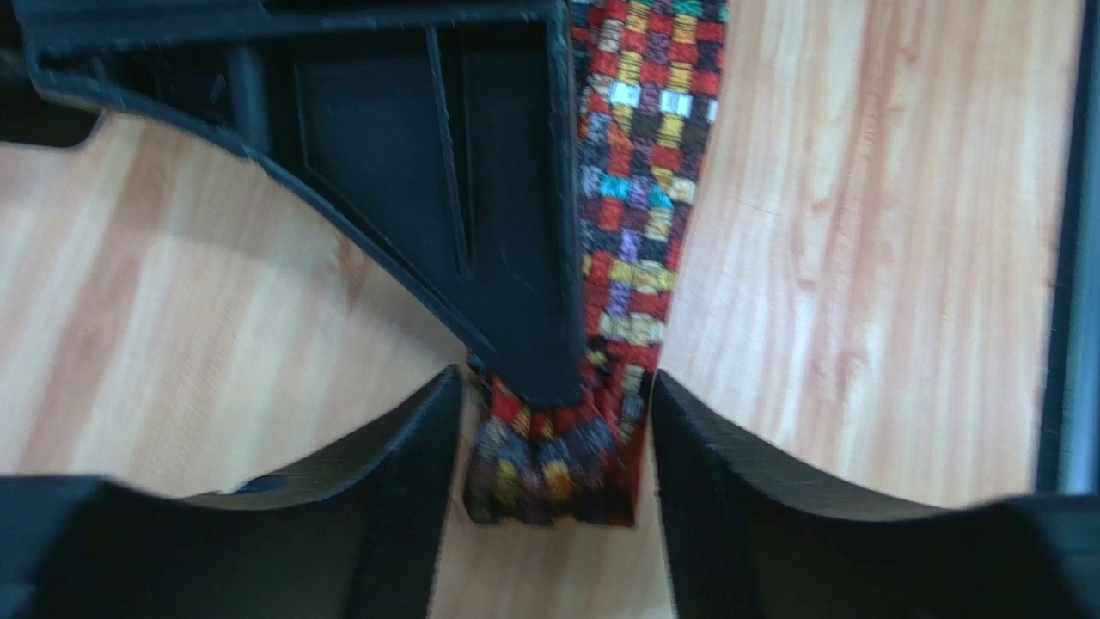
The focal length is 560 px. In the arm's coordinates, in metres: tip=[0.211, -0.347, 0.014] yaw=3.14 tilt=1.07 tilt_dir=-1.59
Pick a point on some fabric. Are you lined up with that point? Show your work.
Fabric: pixel (555, 458)
Spot straight below the gripper: (555, 386)
Error right in the image ≈ 0.000 m
Error up in the image ≈ -0.018 m
Image right, in the arm's axes = (cos(yaw), sin(yaw)) = (cos(3.14), sin(3.14)) = (-1.000, 0.002)
Image up, in the arm's axes = (-sin(yaw), cos(yaw)) = (-0.002, -1.000)
Move = error right × image right + error up × image up = 0.000 × (-1.000, 0.002) + (-0.018) × (-0.002, -1.000) = (0.000, 0.018) m
Goal = tip + move = (0.211, -0.347) + (0.000, 0.018) = (0.211, -0.329) m
Length of the move = √(0.000² + 0.018²) = 0.018 m
Lined up (within 0.02 m)? 0.018 < 0.02, so yes
